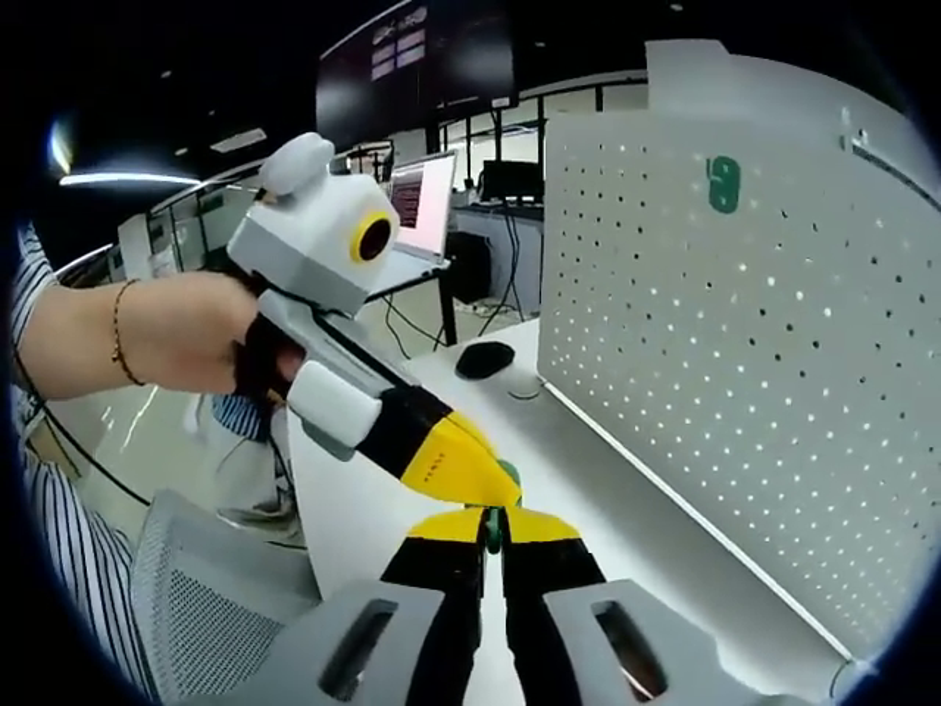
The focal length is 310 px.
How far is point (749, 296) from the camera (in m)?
0.170
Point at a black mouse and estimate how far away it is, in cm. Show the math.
Pixel: (485, 359)
Endpoints: (459, 360), (512, 360)
Size in the image = 512 - 459 = 53 px
Real size ~ 8.7 cm
Depth = focal length * real size / size in the image = 310 * 8.7 / 53 = 50.9 cm
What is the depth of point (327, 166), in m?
0.108
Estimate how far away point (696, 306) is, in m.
0.218
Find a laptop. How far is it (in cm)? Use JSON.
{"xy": [419, 184], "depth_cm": 62.7}
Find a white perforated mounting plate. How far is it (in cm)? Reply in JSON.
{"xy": [753, 346], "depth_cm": 17.8}
